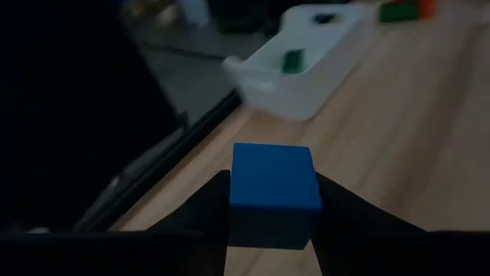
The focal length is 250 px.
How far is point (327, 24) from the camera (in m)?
0.418
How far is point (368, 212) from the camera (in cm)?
6.7
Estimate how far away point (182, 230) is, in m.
0.058
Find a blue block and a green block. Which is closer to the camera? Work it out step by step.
Blue block: pixel (274, 194), depth ≈ 8.0 cm
Green block: pixel (293, 56), depth ≈ 42.5 cm
Comparison: 8.0 < 42.5
Closer: blue block
